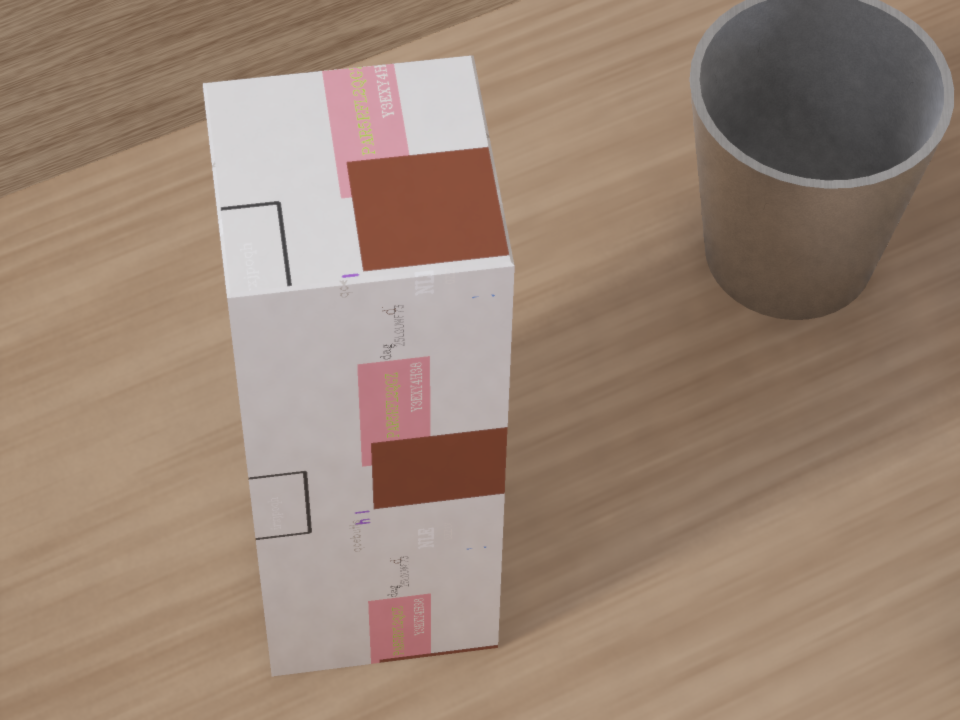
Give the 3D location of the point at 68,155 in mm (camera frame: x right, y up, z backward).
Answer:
(-319, 159, -1955)

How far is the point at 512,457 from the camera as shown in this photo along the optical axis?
77.5 cm

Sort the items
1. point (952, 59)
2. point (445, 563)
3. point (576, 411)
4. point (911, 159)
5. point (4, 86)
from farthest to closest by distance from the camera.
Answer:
point (4, 86) → point (952, 59) → point (576, 411) → point (911, 159) → point (445, 563)

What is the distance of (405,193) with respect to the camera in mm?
592

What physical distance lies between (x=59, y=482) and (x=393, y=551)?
0.136 meters

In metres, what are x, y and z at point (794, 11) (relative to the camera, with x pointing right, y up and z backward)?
(0.097, 0.108, -0.778)

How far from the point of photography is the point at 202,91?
78.48 inches

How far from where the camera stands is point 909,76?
775 millimetres

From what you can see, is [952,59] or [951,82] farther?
[952,59]

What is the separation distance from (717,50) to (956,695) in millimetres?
207

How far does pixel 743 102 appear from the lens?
798mm

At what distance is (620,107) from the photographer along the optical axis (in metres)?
0.855

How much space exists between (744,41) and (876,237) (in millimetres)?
73

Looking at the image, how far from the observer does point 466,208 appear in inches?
23.22

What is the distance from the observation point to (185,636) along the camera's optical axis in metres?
0.739

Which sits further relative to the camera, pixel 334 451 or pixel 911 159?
pixel 911 159

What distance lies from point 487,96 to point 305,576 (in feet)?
0.761
